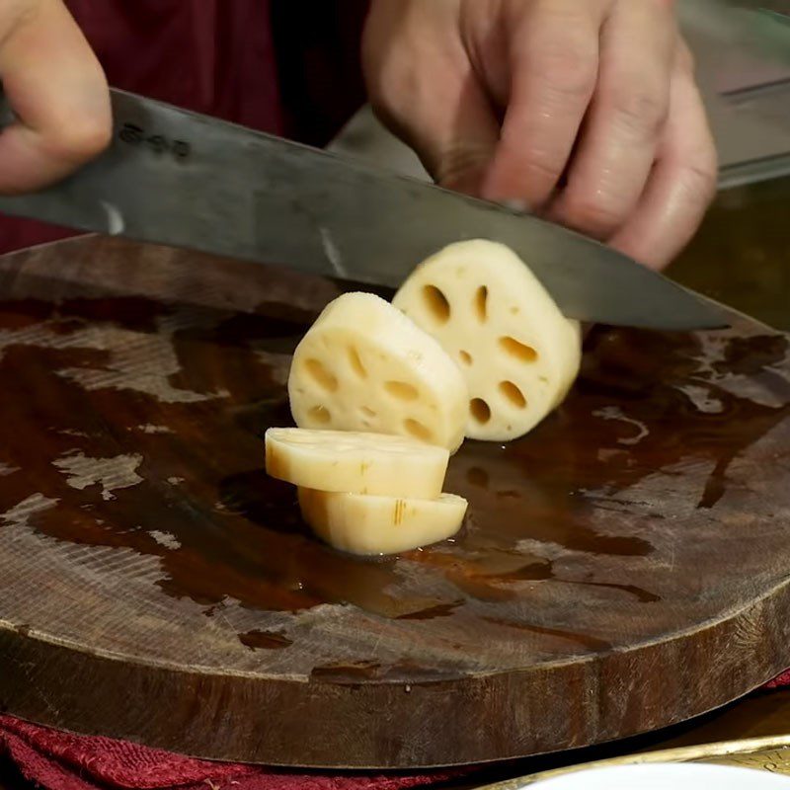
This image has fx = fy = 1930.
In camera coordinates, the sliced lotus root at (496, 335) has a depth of 0.571 metres.
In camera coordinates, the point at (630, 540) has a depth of 0.527 metres.
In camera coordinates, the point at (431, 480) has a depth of 0.519 metres.
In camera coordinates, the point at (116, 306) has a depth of 0.642 metres.
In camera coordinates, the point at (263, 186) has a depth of 0.597 metres.
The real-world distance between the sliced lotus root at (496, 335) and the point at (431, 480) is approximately 0.069 metres.
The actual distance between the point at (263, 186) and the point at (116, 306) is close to 0.077 metres.
